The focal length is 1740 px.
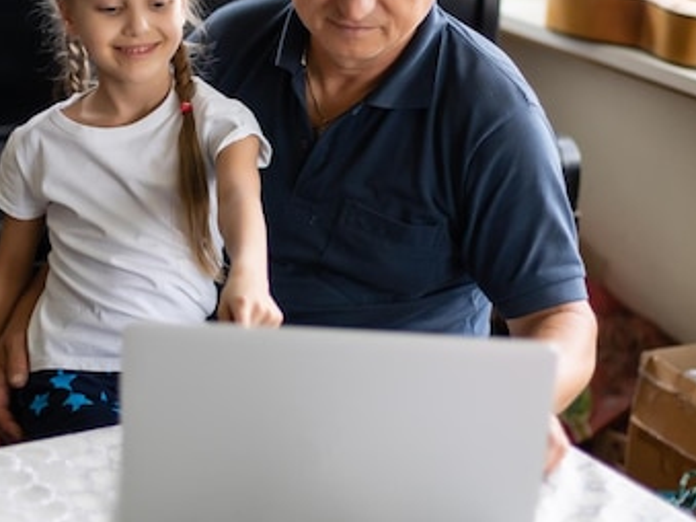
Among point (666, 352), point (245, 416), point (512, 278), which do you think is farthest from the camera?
point (666, 352)

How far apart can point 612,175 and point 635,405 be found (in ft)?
1.95

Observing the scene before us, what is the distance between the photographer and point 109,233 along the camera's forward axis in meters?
2.14

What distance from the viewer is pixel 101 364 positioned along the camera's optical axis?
7.08ft

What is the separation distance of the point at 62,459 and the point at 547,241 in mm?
655

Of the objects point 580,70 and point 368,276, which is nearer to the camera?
point 368,276

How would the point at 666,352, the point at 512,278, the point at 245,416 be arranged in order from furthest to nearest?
the point at 666,352 > the point at 512,278 > the point at 245,416

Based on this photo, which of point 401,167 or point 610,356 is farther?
point 610,356

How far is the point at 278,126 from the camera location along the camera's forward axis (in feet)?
7.19

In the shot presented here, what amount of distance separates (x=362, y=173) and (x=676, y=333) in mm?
1393

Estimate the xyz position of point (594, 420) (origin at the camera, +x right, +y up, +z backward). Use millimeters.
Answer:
(452, -292, -3233)

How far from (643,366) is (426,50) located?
1049 mm

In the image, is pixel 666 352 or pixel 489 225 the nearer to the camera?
pixel 489 225

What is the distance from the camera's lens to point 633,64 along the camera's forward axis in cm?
321

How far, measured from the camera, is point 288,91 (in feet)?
7.20

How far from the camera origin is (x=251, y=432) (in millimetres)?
1447

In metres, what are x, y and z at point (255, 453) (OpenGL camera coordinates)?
(-0.08, -0.16, -1.46)

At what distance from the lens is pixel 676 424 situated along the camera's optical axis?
115 inches

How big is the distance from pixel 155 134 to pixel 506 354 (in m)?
0.85

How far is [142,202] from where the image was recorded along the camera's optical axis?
7.03 ft

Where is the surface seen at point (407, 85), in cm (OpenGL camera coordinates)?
(7, 21, -211)

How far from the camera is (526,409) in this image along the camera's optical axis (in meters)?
1.42

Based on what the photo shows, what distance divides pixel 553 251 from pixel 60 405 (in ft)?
2.06
